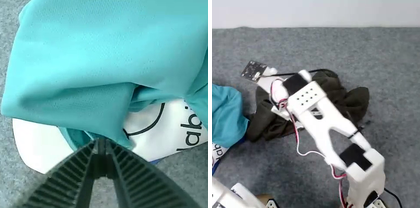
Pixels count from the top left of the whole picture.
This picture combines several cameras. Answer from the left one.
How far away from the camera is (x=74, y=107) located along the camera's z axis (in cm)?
15.8

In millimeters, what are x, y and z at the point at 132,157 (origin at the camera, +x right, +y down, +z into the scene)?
(13, 25, 114)

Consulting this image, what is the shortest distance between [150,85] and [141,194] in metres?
0.082

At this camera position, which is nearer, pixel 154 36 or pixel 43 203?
pixel 43 203

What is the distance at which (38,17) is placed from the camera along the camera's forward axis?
16.9cm

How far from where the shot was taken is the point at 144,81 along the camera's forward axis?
0.152 meters

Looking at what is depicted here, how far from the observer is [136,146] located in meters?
0.215

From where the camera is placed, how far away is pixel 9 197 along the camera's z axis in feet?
0.898

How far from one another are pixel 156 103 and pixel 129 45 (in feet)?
0.237

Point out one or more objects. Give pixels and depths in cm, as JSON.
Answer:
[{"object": "white shirt", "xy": [47, 145], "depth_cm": 25.5}]

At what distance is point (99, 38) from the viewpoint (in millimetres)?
155

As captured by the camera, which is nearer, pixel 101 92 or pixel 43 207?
pixel 43 207

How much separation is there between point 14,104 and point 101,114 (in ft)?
0.177

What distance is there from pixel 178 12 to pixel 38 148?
0.187m

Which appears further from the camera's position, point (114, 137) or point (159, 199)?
point (114, 137)

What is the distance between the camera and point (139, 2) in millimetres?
154

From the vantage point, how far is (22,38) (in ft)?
0.553

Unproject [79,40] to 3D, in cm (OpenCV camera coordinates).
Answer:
(-1.5, -4.0, 15.8)
